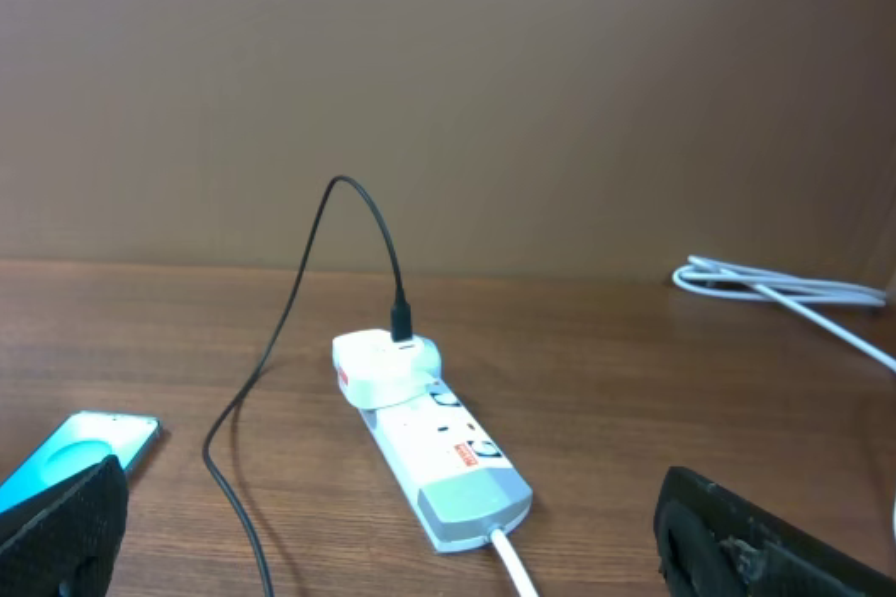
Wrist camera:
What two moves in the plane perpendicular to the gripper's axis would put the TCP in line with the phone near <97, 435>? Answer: 19.9cm left, 17.0cm down
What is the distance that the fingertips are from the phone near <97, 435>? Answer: 34.2cm
